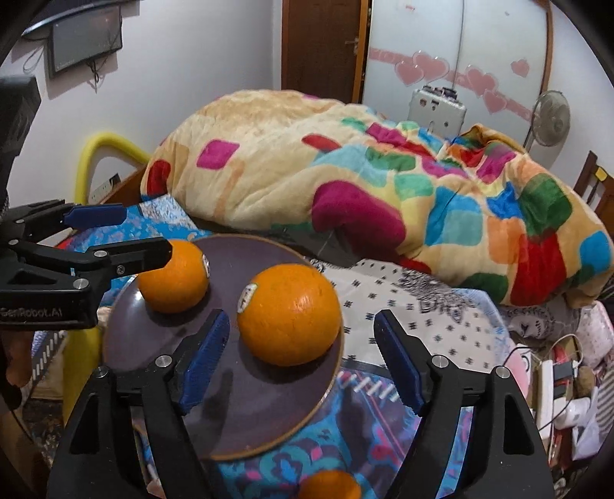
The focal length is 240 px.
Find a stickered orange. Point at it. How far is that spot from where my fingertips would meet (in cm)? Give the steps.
Where the fingertips would meet: at (301, 320), depth ≈ 12.9 cm
Stickered orange: at (288, 311), depth ≈ 12.7 cm
Ahead = object depth − fingertip depth = 12.7 − 12.9 = -0.2 cm
Right of the fingertips ≈ -0.7 cm
Down from the fingertips ≈ -0.6 cm
Distance = √(ahead² + right² + down²) = √((-0.2)² + (-0.7)² + (-0.6)²) = 0.9 cm
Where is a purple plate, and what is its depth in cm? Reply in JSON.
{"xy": [256, 404], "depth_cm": 13.3}
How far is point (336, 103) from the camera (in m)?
0.746
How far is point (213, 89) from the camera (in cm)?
141.7
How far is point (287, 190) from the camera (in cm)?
37.5
